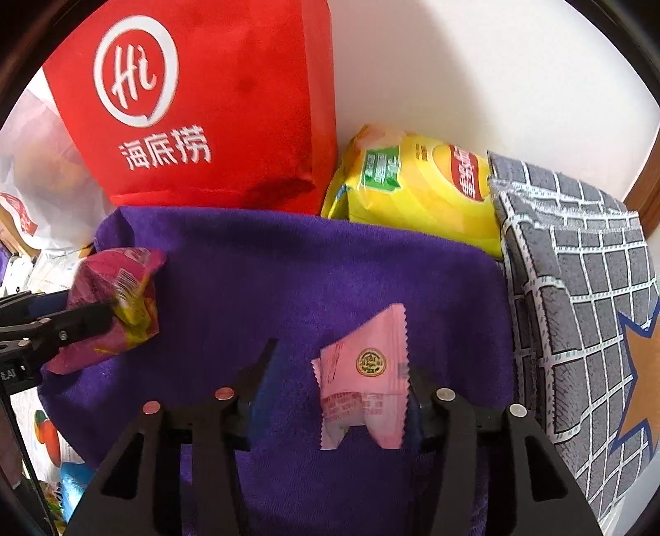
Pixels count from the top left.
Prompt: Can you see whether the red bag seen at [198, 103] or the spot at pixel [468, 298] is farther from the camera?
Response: The more distant is the spot at pixel [468, 298].

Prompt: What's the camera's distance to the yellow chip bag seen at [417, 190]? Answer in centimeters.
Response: About 16.7 cm from the camera.

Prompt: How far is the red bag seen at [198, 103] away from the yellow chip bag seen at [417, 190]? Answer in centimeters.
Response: Straight line: 15.2 cm.

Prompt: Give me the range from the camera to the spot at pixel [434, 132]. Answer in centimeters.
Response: Depth: 21.7 cm.

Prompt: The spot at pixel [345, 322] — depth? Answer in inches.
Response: The depth is 6.0 in.

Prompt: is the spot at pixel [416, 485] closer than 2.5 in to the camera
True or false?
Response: False

